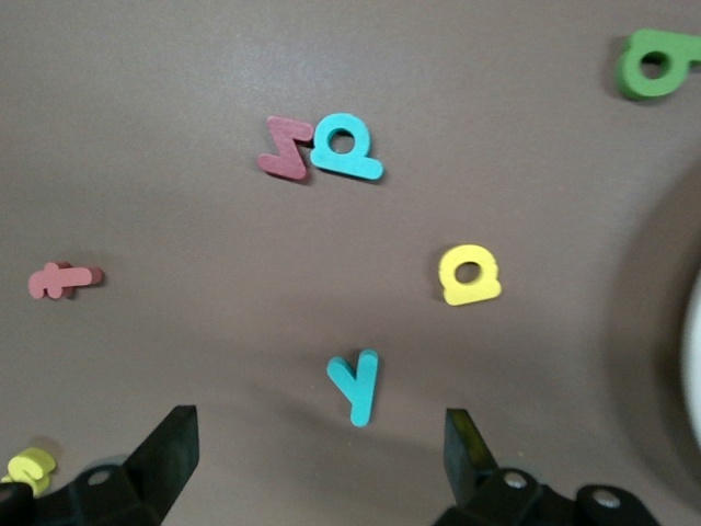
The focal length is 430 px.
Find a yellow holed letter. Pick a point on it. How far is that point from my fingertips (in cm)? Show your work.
Where the fingertips would meet: pixel (325, 419), depth: about 16.4 cm
Yellow holed letter: pixel (458, 293), depth: about 18.4 cm
Ahead = object depth - fingertip depth = 18.4 - 16.4 = 2.0 cm
Right of the fingertips: about 5.6 cm
Down from the fingertips: about -4.7 cm
Straight-line distance = sqrt(ahead^2 + right^2 + down^2) = sqrt(2.0^2 + 5.6^2 + (-4.7)^2) = 7.6 cm
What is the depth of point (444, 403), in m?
0.197
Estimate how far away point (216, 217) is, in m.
0.197
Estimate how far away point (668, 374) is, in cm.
18.3
